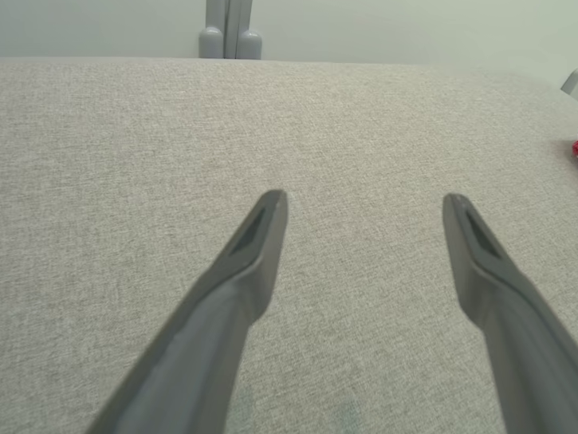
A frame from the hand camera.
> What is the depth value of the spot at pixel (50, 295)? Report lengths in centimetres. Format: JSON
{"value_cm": 19.0}
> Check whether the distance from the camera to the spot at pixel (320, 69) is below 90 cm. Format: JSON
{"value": true}
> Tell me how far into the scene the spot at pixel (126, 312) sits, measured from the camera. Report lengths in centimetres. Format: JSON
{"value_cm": 19.0}
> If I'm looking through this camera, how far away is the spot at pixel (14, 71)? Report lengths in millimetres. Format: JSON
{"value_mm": 301}
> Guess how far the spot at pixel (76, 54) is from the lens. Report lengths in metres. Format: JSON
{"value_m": 0.646}
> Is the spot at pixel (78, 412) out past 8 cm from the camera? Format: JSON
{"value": true}
